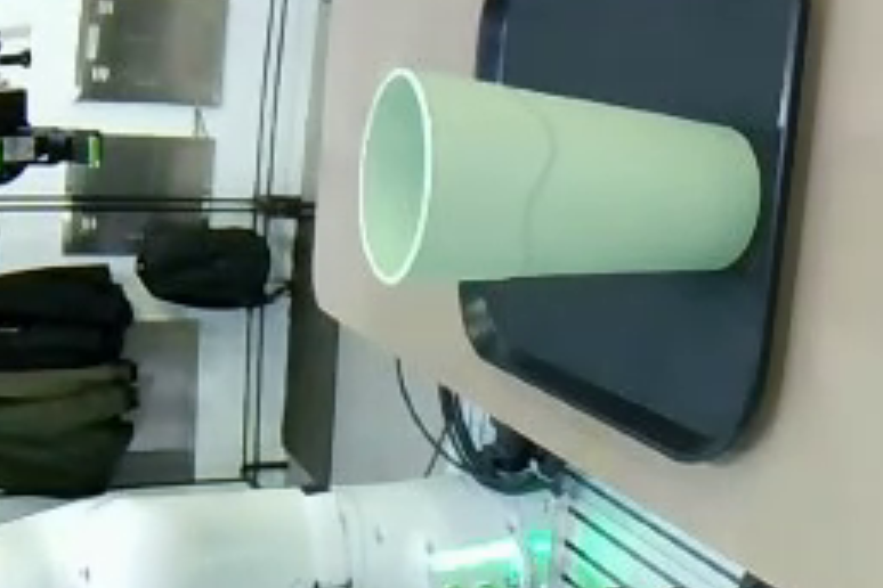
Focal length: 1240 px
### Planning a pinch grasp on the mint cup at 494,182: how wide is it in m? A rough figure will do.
I'd put it at 0.07 metres.

